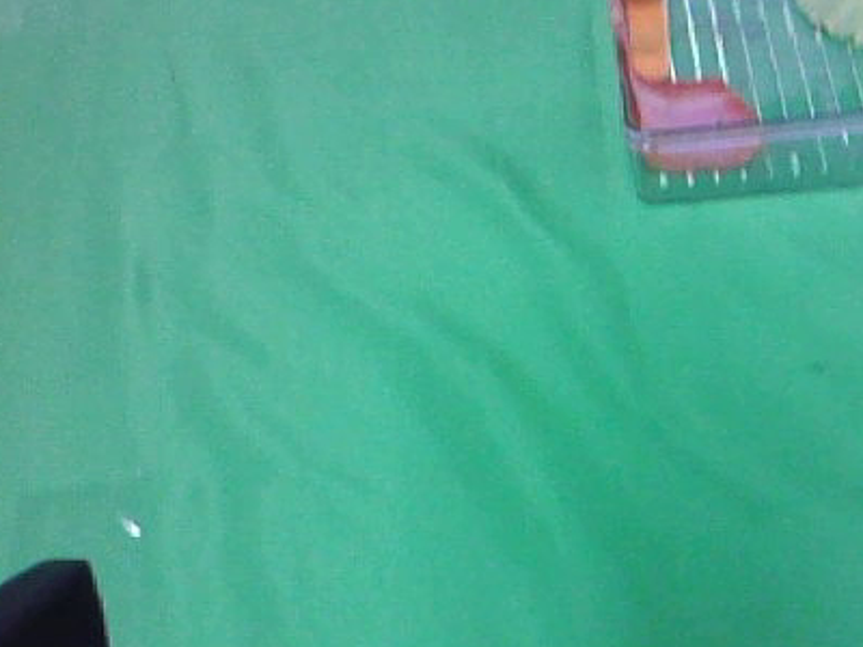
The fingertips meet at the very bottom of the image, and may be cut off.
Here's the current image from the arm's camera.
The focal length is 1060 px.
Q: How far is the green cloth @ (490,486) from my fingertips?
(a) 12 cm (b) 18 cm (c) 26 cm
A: (c)
